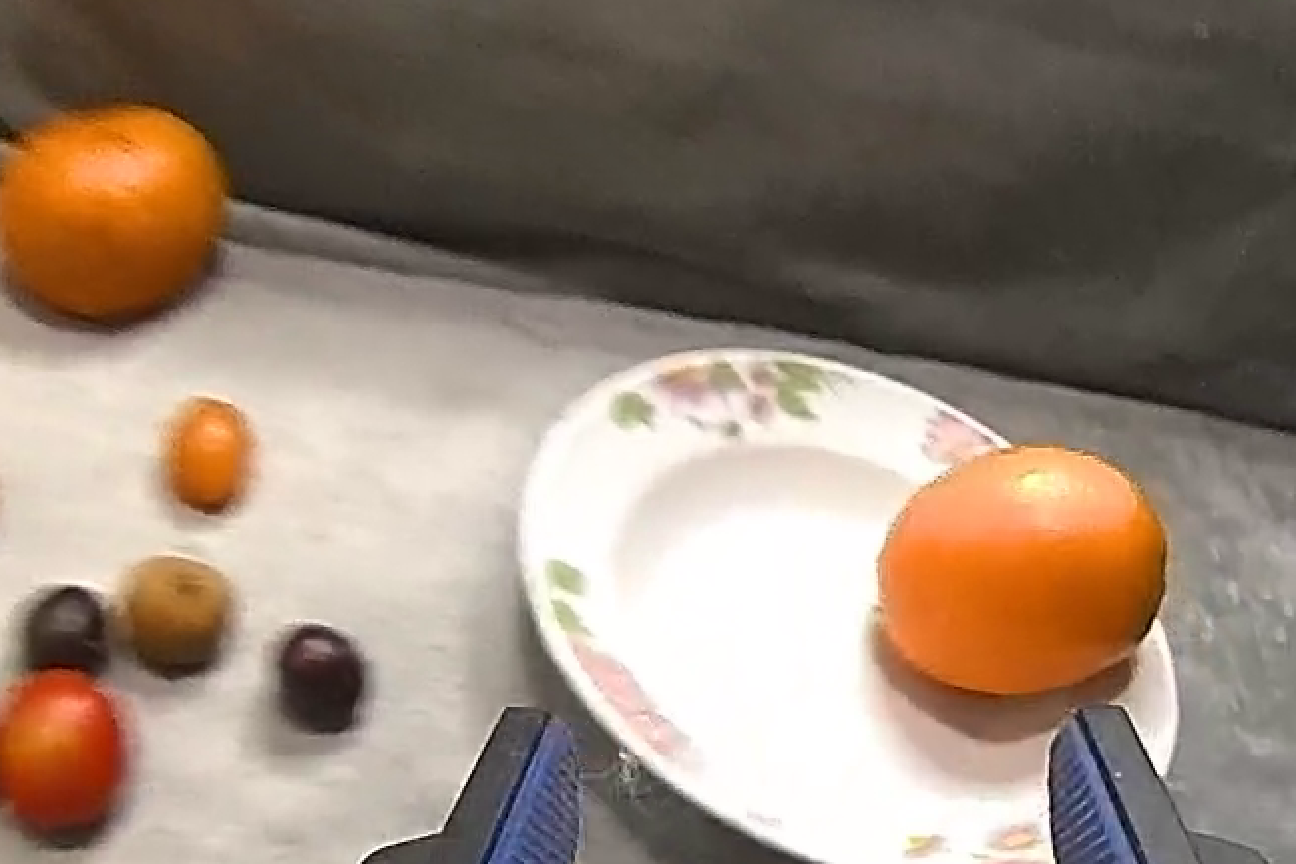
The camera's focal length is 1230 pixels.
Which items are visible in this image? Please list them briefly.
Orange fruits, small dark, brown and red produce, a floral plate, gripper jaws
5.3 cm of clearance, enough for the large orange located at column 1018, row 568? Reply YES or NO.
NO.
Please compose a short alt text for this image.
A gripper is positioned near a floral plate holding an orange fruit, with assorted produce to the left.
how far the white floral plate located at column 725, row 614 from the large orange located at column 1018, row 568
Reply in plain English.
Straight line: 8 cm.
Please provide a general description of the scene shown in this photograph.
The photograph shows several small and large round items of produce on a pale grey surface, with a dark backdrop behind them. A white dish with a floral rim holds one large orange fruit, while the other items lie to its left. The two jaws of a gripper are visible at the bottom edge.
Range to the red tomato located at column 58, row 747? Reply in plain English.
20 cm, roughly.
